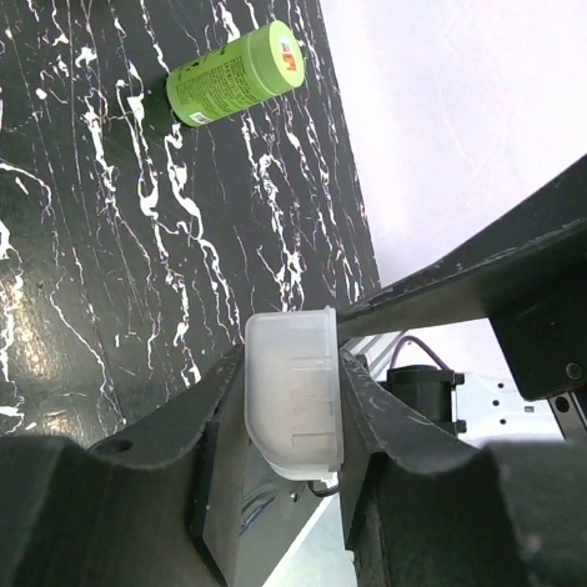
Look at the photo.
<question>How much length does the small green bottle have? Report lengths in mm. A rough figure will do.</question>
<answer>around 114 millimeters</answer>
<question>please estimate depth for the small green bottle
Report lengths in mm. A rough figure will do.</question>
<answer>That's 358 millimeters.</answer>
